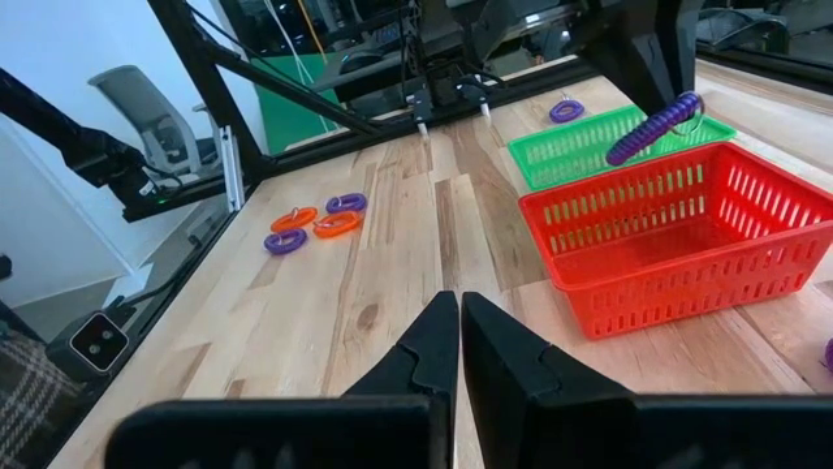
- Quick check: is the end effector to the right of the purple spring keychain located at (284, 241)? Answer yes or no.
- yes
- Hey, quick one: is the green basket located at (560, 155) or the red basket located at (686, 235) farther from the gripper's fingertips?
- the green basket
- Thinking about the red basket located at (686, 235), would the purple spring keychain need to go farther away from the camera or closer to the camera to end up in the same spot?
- closer
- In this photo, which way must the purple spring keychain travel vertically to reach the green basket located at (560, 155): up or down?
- up
